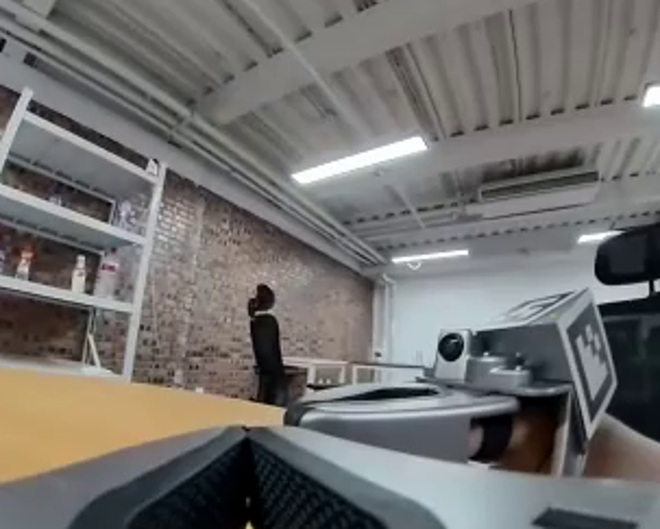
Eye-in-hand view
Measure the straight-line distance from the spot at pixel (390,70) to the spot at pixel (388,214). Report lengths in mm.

3029 millimetres

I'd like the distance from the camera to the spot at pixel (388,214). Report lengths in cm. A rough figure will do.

558 centimetres

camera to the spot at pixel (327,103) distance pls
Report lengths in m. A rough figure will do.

3.11 metres

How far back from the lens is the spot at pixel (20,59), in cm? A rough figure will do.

163 centimetres

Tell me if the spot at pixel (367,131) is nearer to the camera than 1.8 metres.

no

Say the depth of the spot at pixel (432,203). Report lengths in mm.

5335 millimetres

